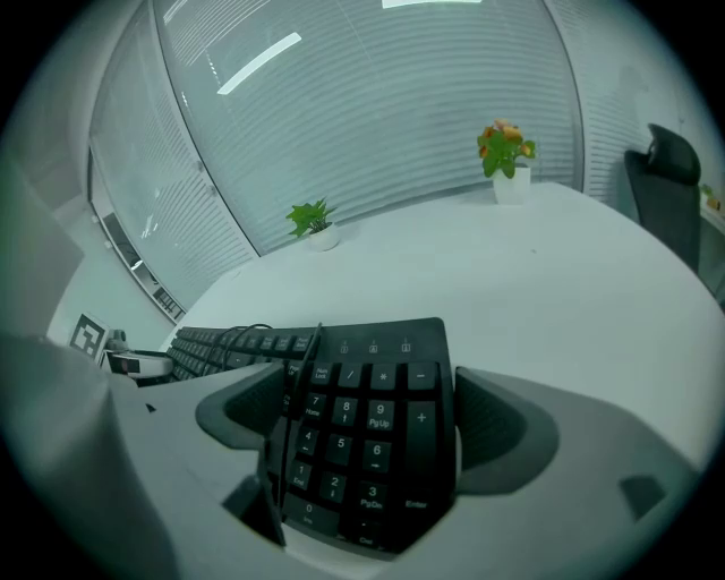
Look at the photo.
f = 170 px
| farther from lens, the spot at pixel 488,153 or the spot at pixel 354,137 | The spot at pixel 354,137 |
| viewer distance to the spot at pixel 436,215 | 26 centimeters |
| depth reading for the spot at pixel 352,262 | 25 centimeters |
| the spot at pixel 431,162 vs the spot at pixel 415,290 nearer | The spot at pixel 415,290 |
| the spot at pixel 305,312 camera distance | 21 centimeters |
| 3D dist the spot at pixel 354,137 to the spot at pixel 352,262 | 31 centimeters |
